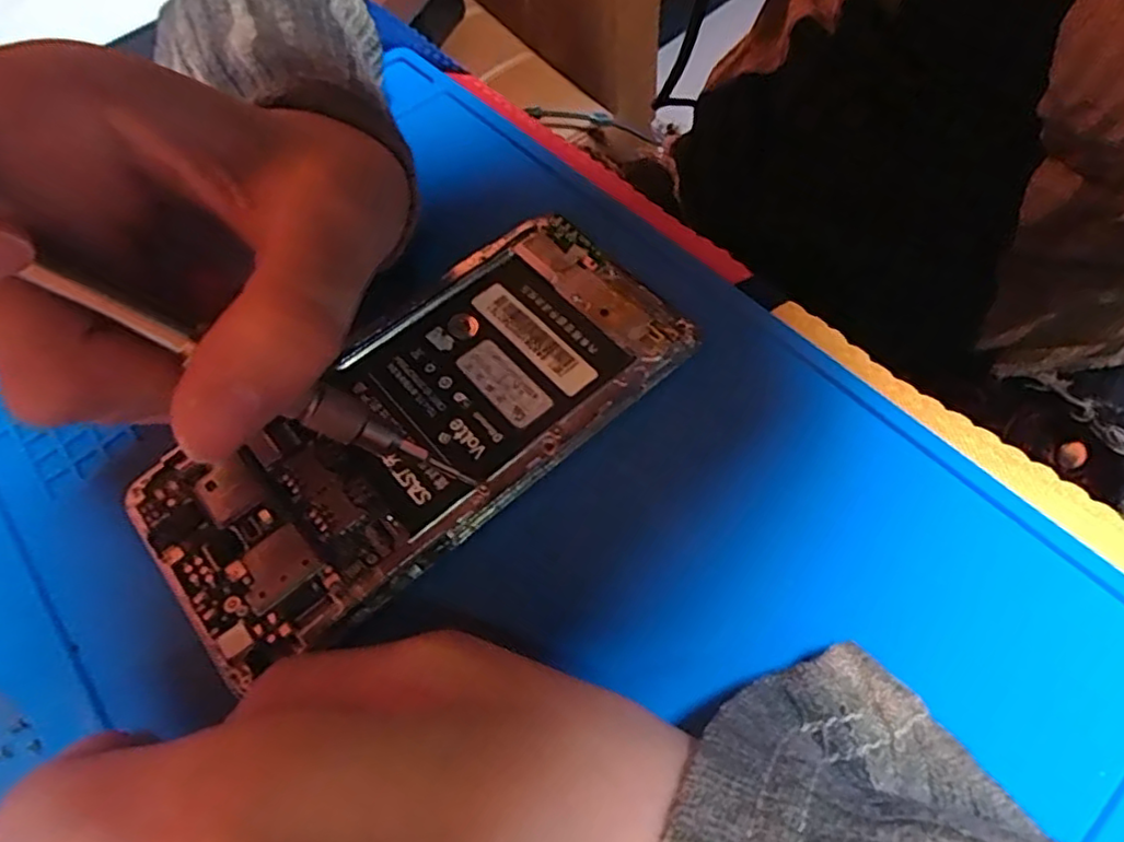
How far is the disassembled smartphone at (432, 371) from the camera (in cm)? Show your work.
Opposite edges: (175, 598), (649, 287)
Real size across the line of sight ≈ 14.9 cm
Size in the image = √((649 − 175)² + (598 − 287)²) = 567 px
Focal length ≈ 670 px
Distance = focal length × real size ÷ size in the image = 670 × 14.9 ÷ 567 = 17.6 cm
